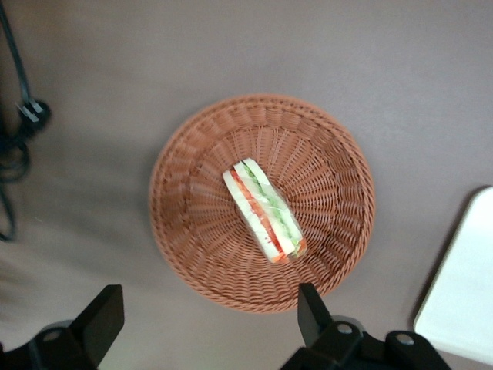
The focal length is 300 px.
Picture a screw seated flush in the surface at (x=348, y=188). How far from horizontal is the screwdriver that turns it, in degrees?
28 deg
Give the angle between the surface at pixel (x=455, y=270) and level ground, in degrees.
1 deg
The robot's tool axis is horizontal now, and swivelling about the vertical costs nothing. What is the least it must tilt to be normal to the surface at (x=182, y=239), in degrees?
29 deg
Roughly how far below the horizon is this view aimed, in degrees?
78 deg
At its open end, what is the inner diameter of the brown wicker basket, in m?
0.275 m
